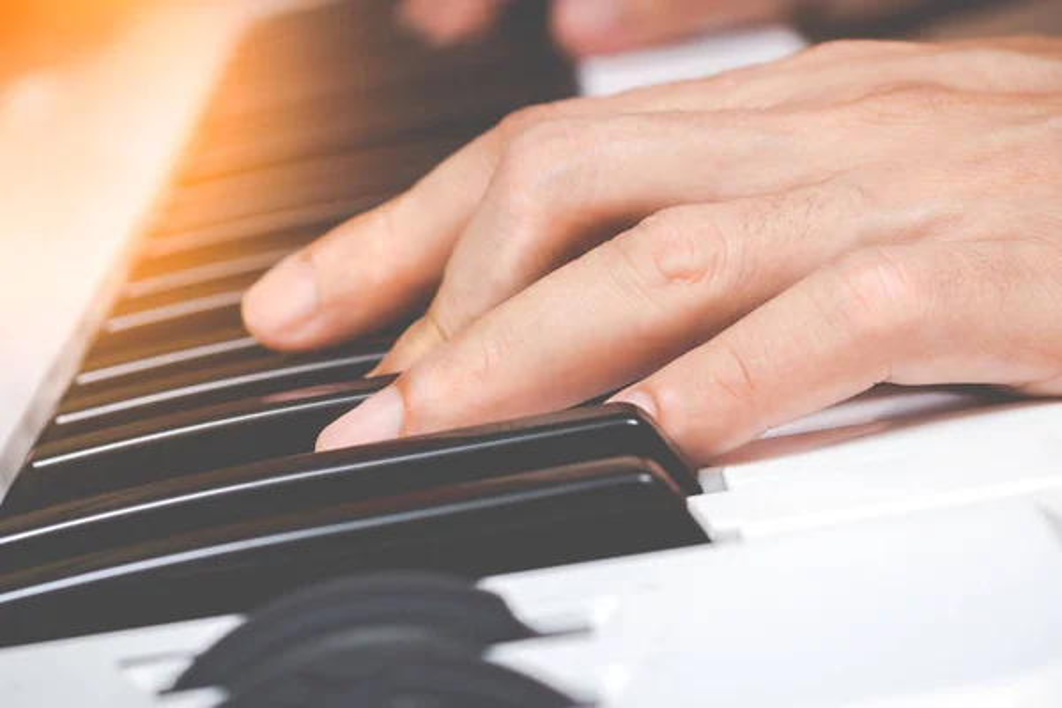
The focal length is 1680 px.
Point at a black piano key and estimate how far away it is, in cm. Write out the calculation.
Location: (213, 388)
Edge pixels: (43, 434), (390, 346)
Apparent size = √((390 - 43)² + (434 - 346)²) = 358 px
Physical size ≈ 5.0 cm
Distance from the camera = focal length × physical size / apparent size = 1680 × 5.0 / 358 = 23.5 cm
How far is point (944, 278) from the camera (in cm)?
21.7
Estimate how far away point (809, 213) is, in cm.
23.0
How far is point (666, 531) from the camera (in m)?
0.189
